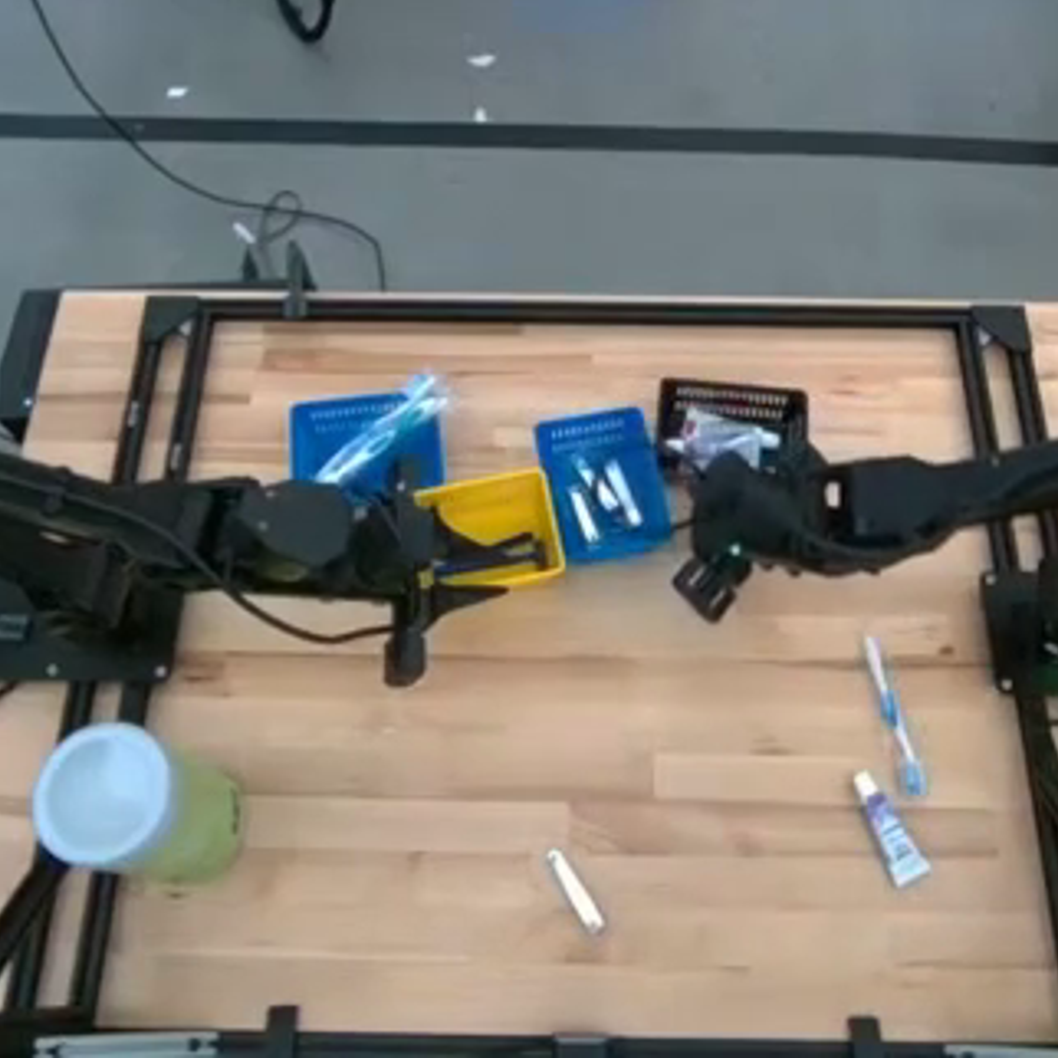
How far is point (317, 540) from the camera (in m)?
0.711
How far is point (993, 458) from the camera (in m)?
0.734
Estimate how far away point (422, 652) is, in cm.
78.1
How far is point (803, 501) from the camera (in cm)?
80.9
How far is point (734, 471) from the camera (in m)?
0.895
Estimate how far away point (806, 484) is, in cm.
81.5
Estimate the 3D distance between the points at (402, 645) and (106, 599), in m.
0.308
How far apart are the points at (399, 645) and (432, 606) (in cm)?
4.3
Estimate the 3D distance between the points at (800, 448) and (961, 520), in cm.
20.5
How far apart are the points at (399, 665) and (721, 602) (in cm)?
29.7
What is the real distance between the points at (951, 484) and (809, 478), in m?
0.111
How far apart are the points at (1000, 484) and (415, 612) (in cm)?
43.4
